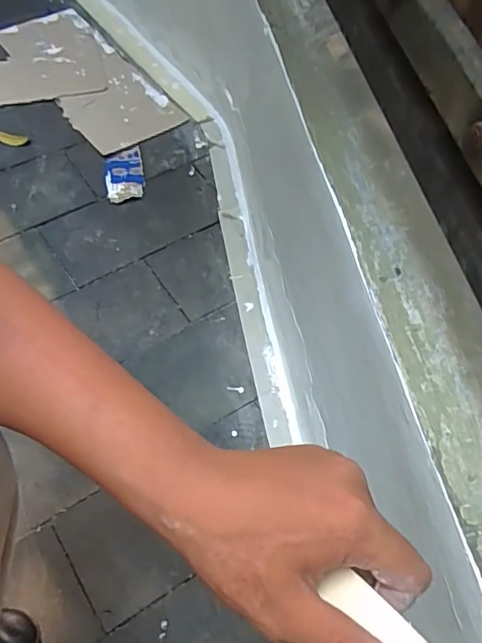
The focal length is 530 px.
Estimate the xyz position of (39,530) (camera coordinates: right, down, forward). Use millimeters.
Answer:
(-241, 252, 618)

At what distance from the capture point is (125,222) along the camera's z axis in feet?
2.94

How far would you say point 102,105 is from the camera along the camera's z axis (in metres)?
1.04

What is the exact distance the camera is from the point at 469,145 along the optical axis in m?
0.34

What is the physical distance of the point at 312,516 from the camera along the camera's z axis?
0.733 ft

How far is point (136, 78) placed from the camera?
42.61 inches

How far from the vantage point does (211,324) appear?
2.637 feet

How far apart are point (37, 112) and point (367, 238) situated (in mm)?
779

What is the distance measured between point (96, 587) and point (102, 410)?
422 millimetres

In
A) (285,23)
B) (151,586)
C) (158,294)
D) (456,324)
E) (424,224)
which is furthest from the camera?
(158,294)

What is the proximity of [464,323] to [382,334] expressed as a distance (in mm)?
71

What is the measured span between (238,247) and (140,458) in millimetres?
667

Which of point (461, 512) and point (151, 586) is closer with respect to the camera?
point (461, 512)

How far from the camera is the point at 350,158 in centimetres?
55.0

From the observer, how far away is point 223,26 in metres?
0.94

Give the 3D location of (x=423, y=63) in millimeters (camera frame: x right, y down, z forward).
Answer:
(130, -182, 389)

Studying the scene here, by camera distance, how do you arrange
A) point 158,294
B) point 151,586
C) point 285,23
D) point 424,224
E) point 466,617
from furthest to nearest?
point 158,294
point 285,23
point 151,586
point 424,224
point 466,617

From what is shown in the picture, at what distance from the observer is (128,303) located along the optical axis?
81.3 cm

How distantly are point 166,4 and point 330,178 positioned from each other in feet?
2.56

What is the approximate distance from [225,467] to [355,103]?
0.48m

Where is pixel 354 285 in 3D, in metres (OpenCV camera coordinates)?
(0.103, -0.031, 0.479)

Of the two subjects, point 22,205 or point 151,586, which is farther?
point 22,205

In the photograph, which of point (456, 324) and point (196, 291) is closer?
point (456, 324)
